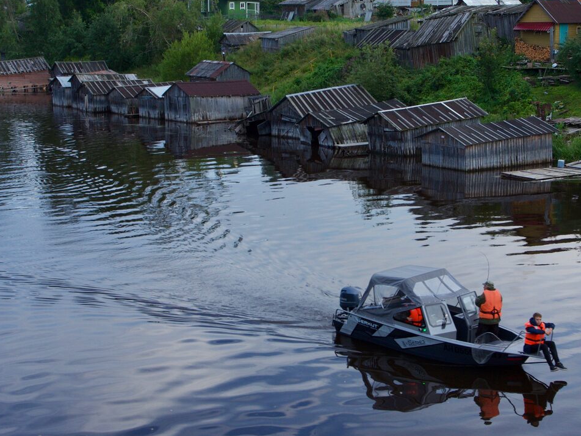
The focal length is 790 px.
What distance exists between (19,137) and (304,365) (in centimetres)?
4906

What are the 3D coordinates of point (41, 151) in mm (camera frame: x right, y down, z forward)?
(-17188, -4670, 56378)

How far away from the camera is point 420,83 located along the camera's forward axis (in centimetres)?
6053

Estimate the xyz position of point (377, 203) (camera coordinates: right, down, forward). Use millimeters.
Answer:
(4141, -684, 37510)

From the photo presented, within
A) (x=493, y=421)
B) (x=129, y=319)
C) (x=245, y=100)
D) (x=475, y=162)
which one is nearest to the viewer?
(x=493, y=421)

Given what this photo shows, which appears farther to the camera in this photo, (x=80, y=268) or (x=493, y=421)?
(x=80, y=268)

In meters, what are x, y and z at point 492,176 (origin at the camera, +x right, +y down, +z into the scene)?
(10.94, -2.23, 42.29)

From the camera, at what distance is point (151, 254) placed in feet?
96.7

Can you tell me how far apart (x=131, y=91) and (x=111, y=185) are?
35042 mm

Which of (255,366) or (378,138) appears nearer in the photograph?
(255,366)

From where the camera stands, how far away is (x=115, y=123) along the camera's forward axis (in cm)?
7243

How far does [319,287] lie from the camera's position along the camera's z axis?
25477mm

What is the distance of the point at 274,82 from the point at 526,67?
26.3 m

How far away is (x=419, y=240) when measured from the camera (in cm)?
3043

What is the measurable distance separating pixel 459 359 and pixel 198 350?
689 cm

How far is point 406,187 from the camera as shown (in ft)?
135

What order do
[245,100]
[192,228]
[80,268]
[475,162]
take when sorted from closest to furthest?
[80,268] → [192,228] → [475,162] → [245,100]

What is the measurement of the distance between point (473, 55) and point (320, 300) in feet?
139

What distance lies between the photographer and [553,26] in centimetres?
5944

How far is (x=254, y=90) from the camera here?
71.0 metres

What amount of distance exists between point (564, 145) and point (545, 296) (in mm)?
23190

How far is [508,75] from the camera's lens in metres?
57.3
